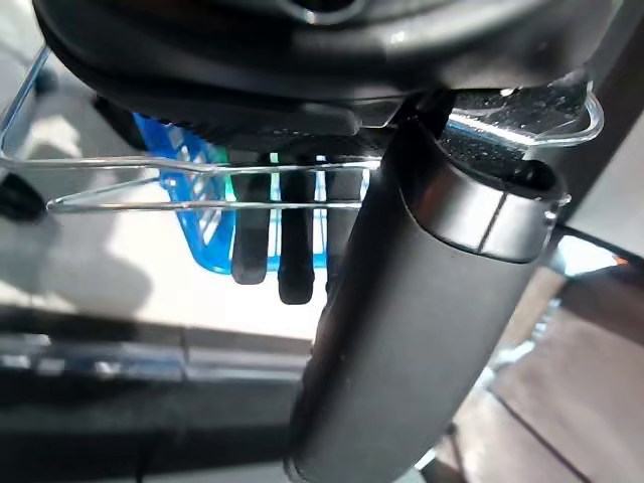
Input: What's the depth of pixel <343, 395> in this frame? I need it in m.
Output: 0.07 m
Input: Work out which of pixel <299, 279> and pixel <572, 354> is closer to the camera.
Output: Pixel <299, 279>
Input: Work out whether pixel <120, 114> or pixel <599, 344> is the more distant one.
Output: Pixel <599, 344>
